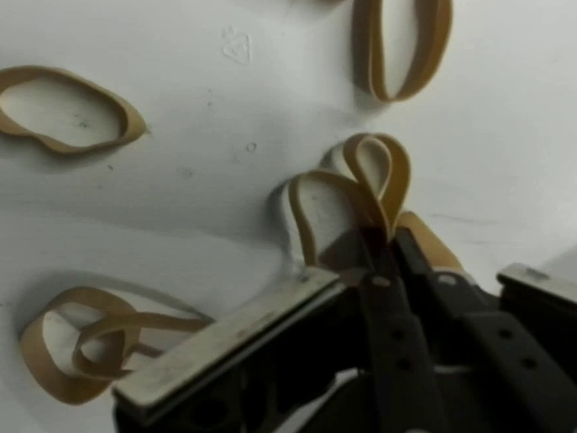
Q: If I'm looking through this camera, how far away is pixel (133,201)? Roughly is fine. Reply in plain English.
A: It's roughly 17 cm from the lens.
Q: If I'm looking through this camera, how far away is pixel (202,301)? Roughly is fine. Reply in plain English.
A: It's roughly 18 cm from the lens.
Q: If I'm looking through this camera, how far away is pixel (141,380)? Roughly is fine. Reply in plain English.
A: It's roughly 9 cm from the lens.
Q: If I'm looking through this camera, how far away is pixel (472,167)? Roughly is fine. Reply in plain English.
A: It's roughly 16 cm from the lens.
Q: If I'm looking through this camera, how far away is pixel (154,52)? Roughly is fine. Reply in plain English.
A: It's roughly 16 cm from the lens.
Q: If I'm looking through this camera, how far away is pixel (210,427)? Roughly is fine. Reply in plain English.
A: It's roughly 8 cm from the lens.
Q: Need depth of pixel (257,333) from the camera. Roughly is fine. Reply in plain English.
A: I'd say 10 cm.
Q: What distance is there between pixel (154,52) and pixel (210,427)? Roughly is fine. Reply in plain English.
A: 12 cm or so.
